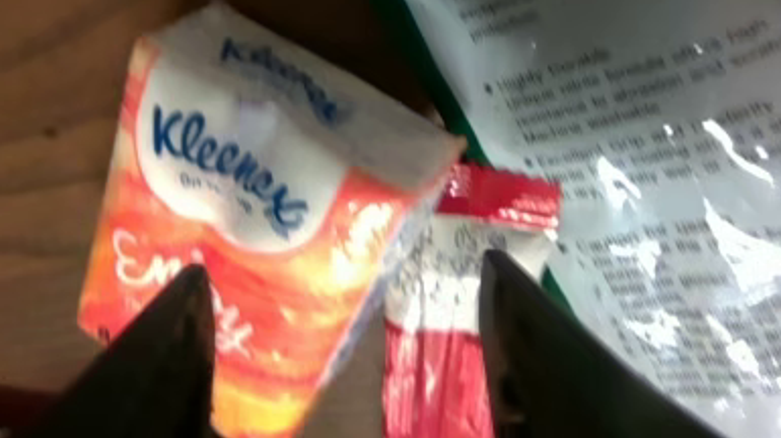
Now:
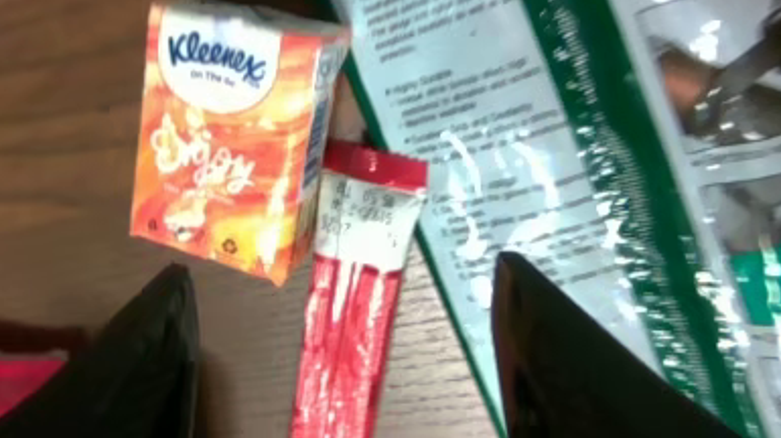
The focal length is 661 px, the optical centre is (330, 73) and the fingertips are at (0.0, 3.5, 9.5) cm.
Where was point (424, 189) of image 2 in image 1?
[559, 225]
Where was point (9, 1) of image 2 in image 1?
out of view
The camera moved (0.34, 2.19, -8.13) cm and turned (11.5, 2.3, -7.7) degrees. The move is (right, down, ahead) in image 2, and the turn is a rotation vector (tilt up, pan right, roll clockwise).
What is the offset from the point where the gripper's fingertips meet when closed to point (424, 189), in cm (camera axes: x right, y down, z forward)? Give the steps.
In image 1: (559, 225)
Lens distortion: small
Without the rotation = (559, 225) rotated by (-11.5, -2.3, 7.7) degrees = (513, 401)
Parallax in y = 401 − 189 = 212 px
Pixels from centre = 401 − 73 = 328 px
Depth = (focal length × move down − pixels from centre × move ahead) / parallax = (661 × 2.19 − 328 × (-8.13)) / 212 = (1447.59 − (-2666.64)) / 212 = 4114.23 / 212 = 19.4 cm
Right of the camera = (x − centre x) × depth / focal length = (424 − 330) × 19.4 / 661 = 2.8 cm
Down from the camera = (y − centre y) × depth / focal length = (189 − 73) × 19.4 / 661 = 3.4 cm
From the fingertips = (right, down, depth) − fingertips = (2.8, 3.4, 19.4) − (0.0, 3.5, 9.5) = (2.8, -0.1, 9.9) cm
Is that point where the fingertips would close? no
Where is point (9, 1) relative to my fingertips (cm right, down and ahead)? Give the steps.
In image 1: out of view, so can't triangulate
Depth ≈ 22.6 cm
Right of the camera = (x − centre x) × depth / focal length = (9 − 330) × 22.6 / 661 = -11.0 cm
Down from the camera = (y − centre y) × depth / focal length = (1 − 73) × 22.6 / 661 = -2.5 cm
From the fingertips = (right, down, depth) − fingertips = (-11.0, -2.5, 22.6) − (0.0, 3.5, 9.5) = (-11.0, -6.0, 13.1) cm
Is that point where the fingertips would close? no
